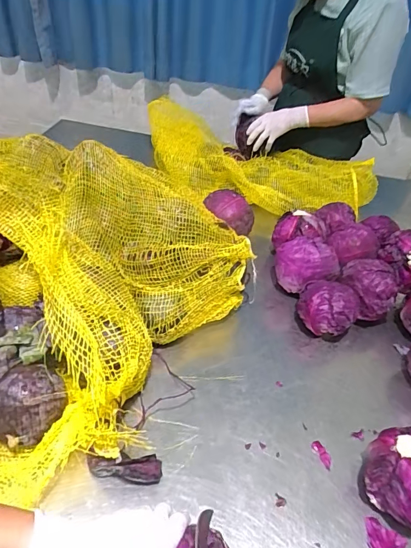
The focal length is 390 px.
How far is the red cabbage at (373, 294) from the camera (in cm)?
75.7
